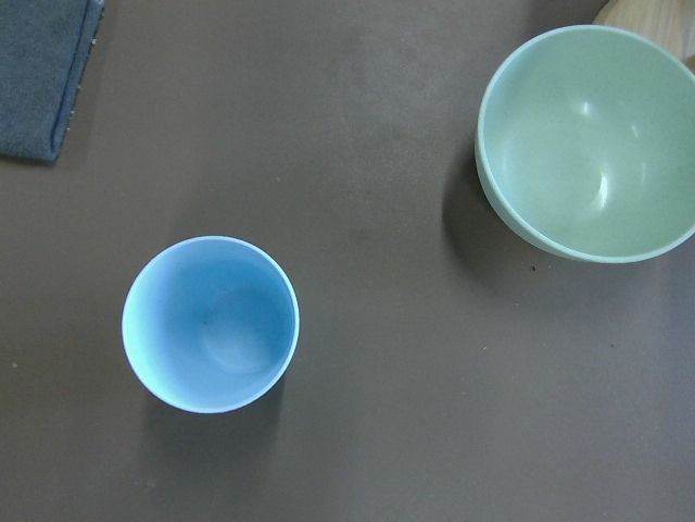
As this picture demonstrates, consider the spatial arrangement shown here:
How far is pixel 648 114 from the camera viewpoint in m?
0.296

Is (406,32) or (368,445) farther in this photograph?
(406,32)

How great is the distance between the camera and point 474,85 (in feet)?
1.092

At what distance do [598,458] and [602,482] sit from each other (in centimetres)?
1.3

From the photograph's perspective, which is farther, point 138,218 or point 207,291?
point 138,218

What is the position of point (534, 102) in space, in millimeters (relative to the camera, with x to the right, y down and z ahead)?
(116, -97, 312)

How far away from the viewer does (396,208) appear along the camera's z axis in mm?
317

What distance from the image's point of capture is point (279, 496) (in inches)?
11.28

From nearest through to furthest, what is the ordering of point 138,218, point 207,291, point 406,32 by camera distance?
point 207,291, point 138,218, point 406,32

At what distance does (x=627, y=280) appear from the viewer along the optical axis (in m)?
0.314

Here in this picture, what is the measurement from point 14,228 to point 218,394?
0.175m

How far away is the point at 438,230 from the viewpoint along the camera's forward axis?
0.315 m

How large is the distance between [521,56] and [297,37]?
0.482 ft

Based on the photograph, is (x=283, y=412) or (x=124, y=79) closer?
(x=283, y=412)

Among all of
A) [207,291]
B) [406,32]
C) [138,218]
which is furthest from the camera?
[406,32]

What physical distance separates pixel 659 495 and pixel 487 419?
11.0cm

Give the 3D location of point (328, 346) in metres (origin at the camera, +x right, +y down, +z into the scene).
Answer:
(-0.012, 0.052, 0.302)

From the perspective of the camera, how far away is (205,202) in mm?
314

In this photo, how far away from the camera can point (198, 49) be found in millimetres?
332

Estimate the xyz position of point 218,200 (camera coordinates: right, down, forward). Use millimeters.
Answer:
(-82, -37, 315)

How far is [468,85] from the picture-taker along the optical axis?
33.3 centimetres

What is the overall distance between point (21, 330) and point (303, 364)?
16.9 cm

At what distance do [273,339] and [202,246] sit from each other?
3.45 inches
